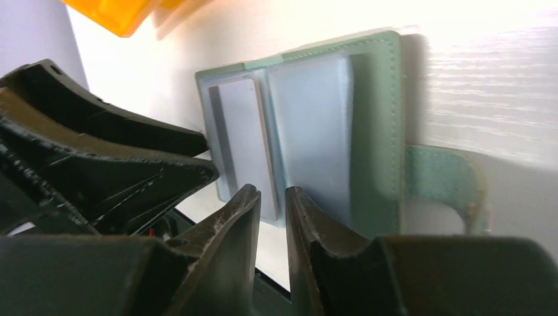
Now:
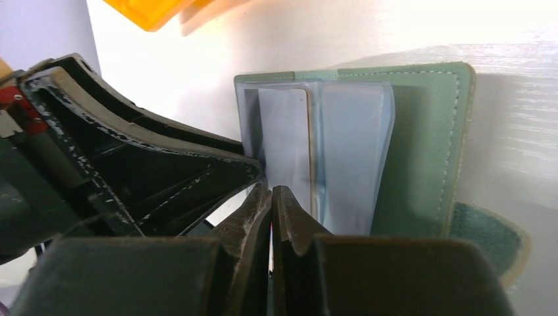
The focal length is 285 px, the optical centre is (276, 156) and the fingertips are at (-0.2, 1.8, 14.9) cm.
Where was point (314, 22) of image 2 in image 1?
[268, 16]
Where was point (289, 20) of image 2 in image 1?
[250, 16]
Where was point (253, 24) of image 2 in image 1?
[219, 22]
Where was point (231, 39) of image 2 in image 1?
[201, 40]
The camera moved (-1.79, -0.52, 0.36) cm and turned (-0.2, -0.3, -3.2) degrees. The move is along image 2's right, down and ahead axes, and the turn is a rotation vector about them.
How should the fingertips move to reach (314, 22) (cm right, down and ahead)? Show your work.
Match in image 1: (268, 16)
Lens distortion: small
With the camera's turn undone = (268, 16) rotated by (0.2, 0.3, 3.2) degrees = (277, 15)
Shift in x = 277 − 314 = -37 px
Pixels from centre = 277 − 276 = 1 px
Depth = (focal length × move right − pixels from centre × move ahead) / shift = (285 × (-1.79) − 1 × 0.36) / (-37) = (-510.15 − 0.36) / (-37) = -510.51 / (-37) = 13.8 cm
Right of the camera = (x − centre x) × depth / focal length = (314 − 276) × 13.8 / 285 = 1.8 cm
Down from the camera = (y − centre y) × depth / focal length = (22 − 156) × 13.8 / 285 = -6.5 cm
From the fingertips = (right, down, depth) − fingertips = (1.8, -6.5, 13.8) − (-0.2, 1.8, 14.9) = (2.0, -8.3, -1.1) cm
Would the fingertips close on that exact spot? no
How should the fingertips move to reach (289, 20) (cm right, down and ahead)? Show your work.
Match in image 1: (250, 16)
Lens distortion: small
With the camera's turn undone = (250, 16) rotated by (0.2, 0.3, 3.2) degrees = (259, 14)
Shift in x = 259 − 289 = -30 px
Pixels from centre = 259 − 276 = -17 px
Depth = (focal length × move right − pixels from centre × move ahead) / shift = (285 × (-1.79) − (-17) × 0.36) / (-30) = (-510.15 − (-6.12)) / (-30) = -504.03 / (-30) = 16.8 cm
Right of the camera = (x − centre x) × depth / focal length = (289 − 276) × 16.8 / 285 = 0.8 cm
Down from the camera = (y − centre y) × depth / focal length = (20 − 156) × 16.8 / 285 = -8.0 cm
From the fingertips = (right, down, depth) − fingertips = (0.8, -8.0, 16.8) − (-0.2, 1.8, 14.9) = (1.0, -9.8, 1.9) cm
Would the fingertips close on that exact spot? no
